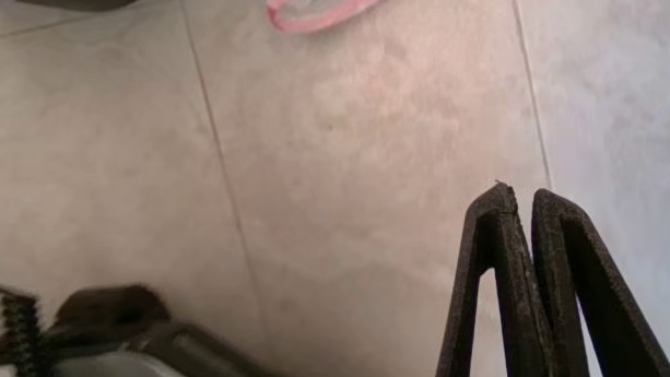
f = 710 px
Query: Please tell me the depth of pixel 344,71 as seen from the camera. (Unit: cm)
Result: about 65.8 cm
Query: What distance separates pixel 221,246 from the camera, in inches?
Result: about 27.8 in
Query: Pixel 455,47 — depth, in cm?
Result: about 63.5 cm
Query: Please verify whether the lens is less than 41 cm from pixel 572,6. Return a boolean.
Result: false
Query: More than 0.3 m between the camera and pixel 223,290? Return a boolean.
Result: true
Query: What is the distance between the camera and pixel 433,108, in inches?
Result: about 25.5 in
